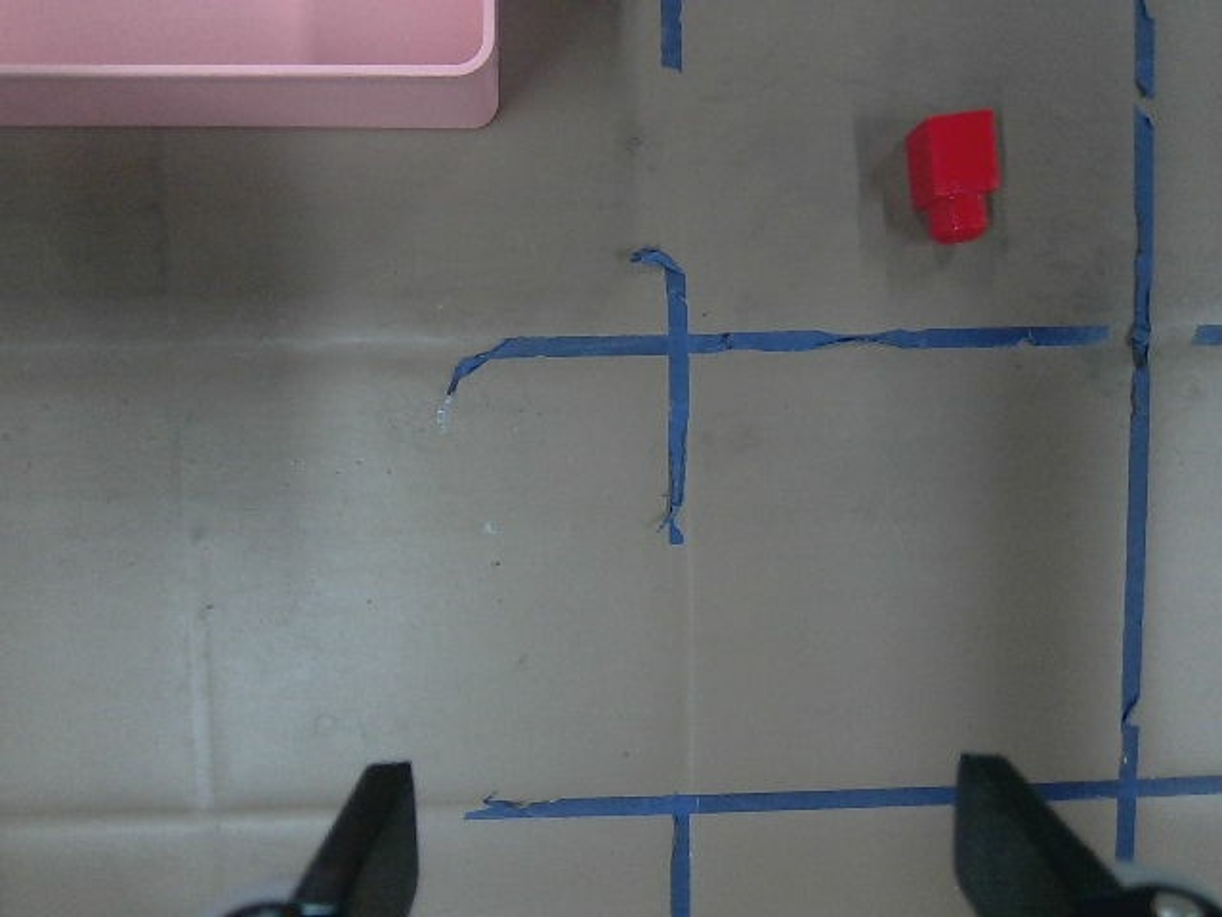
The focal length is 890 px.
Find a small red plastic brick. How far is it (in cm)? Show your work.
Location: (951, 169)
Edges: (949, 113), (959, 241)
Size in the image = sqrt((959 - 949)^2 + (241 - 113)^2) = 128 px
Physical size: about 5.9 cm
Distance = focal length * physical size / size in the image = 890 * 5.9 / 128 = 41.0 cm
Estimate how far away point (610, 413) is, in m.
0.45
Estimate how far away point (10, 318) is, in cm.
43.7
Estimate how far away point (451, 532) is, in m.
0.45
